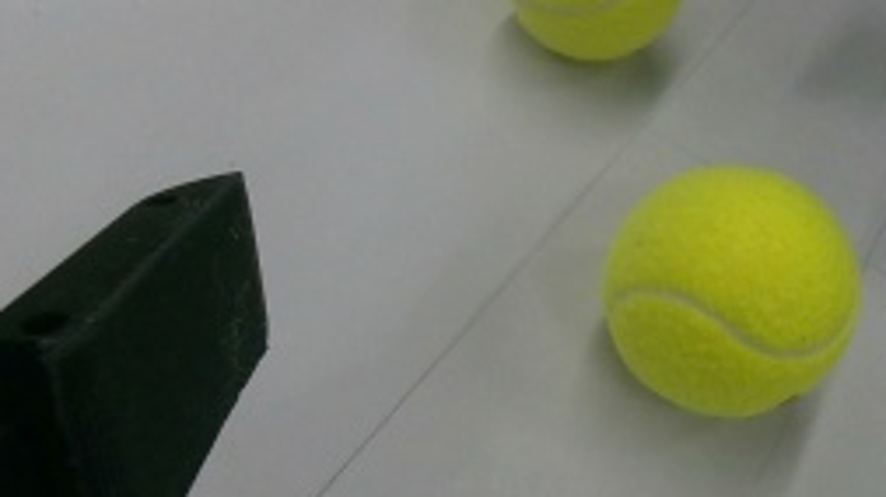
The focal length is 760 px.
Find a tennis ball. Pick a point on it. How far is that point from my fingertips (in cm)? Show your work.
Where the fingertips would meet: at (565, 247), depth ≈ 10.8 cm
Tennis ball: at (730, 271), depth ≈ 17.5 cm
Forward = object depth - fingertip depth = 17.5 - 10.8 = 6.7 cm
Right of the fingertips ≈ 4.1 cm
Down from the fingertips ≈ 0.3 cm
Total distance = √(forward² + right² + down²) = √(6.7² + 4.1² + 0.3²) = 7.9 cm
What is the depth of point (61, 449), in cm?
6.6
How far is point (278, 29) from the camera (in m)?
0.28
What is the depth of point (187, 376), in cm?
8.1
